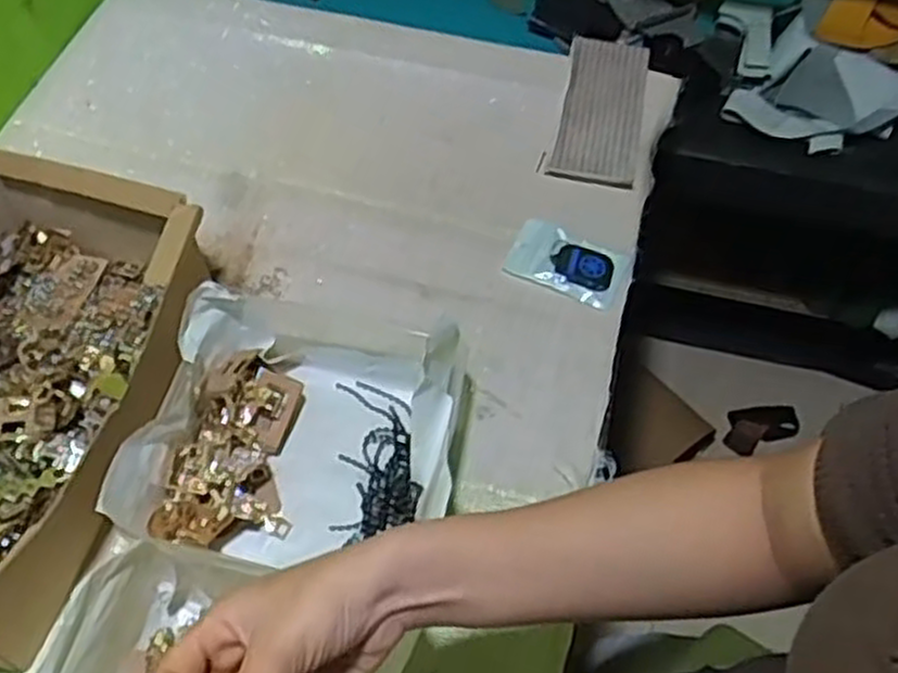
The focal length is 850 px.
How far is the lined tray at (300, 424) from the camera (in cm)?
60.1
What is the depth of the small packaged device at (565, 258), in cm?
74.6
